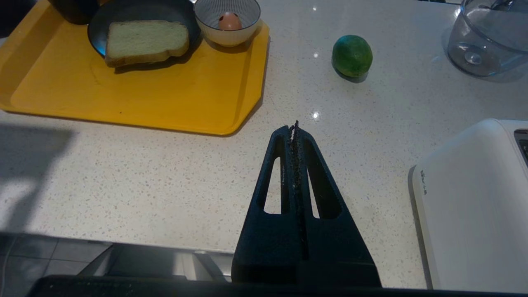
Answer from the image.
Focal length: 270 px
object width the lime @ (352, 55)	2.8in.
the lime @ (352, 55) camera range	17.4in.
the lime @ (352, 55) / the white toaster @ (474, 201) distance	10.9in.
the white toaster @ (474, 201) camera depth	10.7in.
